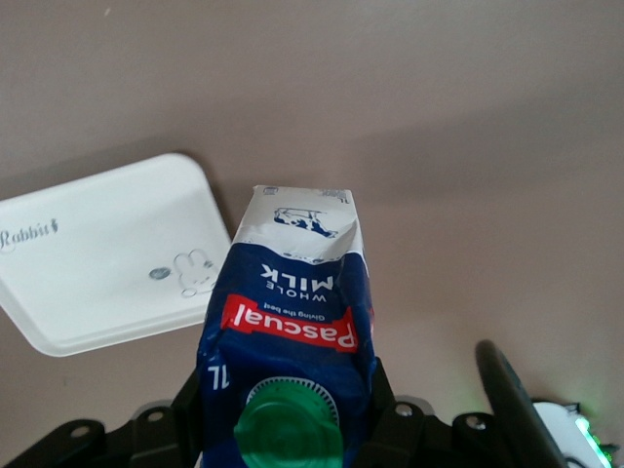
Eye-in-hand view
Prompt: Estimate depth: pixel column 436, row 245. Use inches. Format: JSON
Response: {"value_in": 19.0}

Prompt: Work out how far the carton at column 292, row 322 is from the camera's viewpoint. Use inches. Format: JSON
Response: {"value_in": 6.0}

Prompt: Check if pixel column 214, row 417 is closer to camera than pixel column 558, row 124. Format: JSON
Response: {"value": true}

Prompt: Report the depth value at pixel column 260, row 452. Use inches. Format: JSON
Response: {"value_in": 4.8}

Prompt: Not the pixel distance, the real one: how far is the carton at column 292, row 322 from pixel column 436, row 245 (inches)? Format: JSON
Response: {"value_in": 14.6}

Prompt: Quick check: how far is pixel column 558, row 124 from pixel column 260, row 452 (inches)? Format: JSON
Response: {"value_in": 18.3}

Prompt: What's the distance to pixel column 28, row 149 from the camera position (inches)? Format: JSON
Response: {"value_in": 16.0}

